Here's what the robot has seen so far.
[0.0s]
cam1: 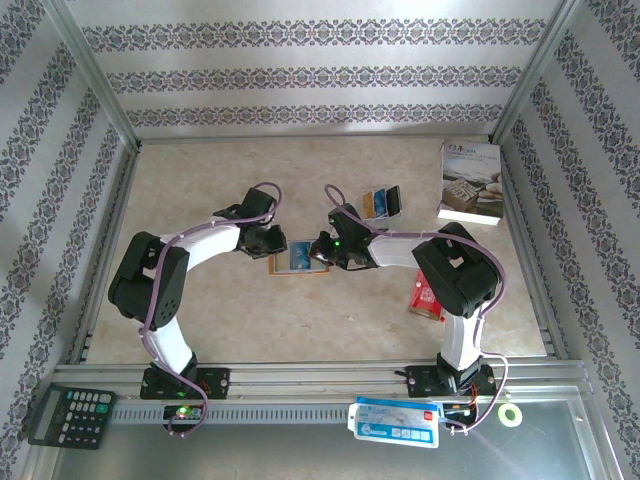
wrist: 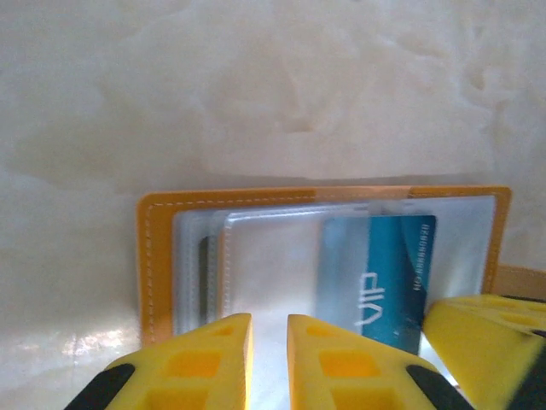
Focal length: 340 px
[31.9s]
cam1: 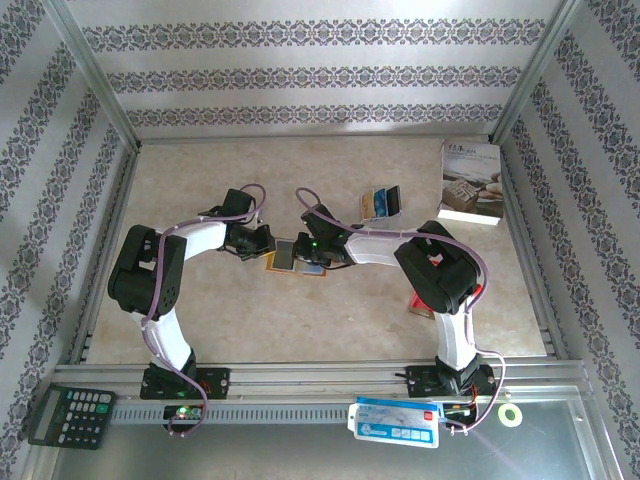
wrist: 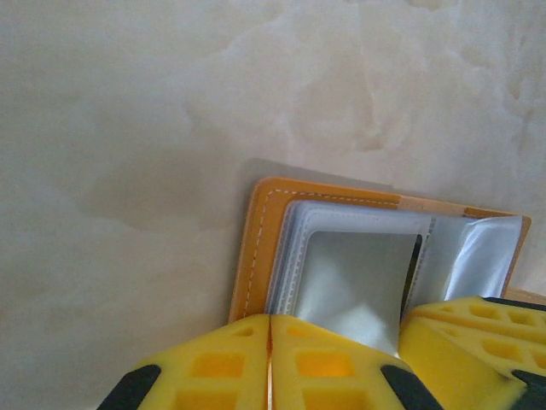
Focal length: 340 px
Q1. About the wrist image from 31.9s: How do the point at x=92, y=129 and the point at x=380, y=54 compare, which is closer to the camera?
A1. The point at x=92, y=129 is closest.

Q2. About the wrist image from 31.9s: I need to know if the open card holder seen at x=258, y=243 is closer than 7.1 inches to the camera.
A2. Yes.

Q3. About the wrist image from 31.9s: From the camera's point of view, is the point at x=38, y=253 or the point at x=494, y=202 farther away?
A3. My answer is the point at x=494, y=202.

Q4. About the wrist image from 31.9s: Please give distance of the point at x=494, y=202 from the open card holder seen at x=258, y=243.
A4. Around 5.2 inches.

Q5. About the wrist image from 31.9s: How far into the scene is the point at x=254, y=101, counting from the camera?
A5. Somewhere near 3.2 inches.

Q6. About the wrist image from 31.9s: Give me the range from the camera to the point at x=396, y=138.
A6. 4.4 inches or so.

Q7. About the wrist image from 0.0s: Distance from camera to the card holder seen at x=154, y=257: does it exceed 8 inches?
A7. No.

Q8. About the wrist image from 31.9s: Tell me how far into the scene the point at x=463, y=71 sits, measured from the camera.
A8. It's about 4.8 inches away.

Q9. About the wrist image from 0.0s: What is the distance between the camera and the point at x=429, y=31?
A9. About 5.0 inches from the camera.

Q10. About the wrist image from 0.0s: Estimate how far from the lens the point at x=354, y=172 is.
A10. About 4.9 inches from the camera.

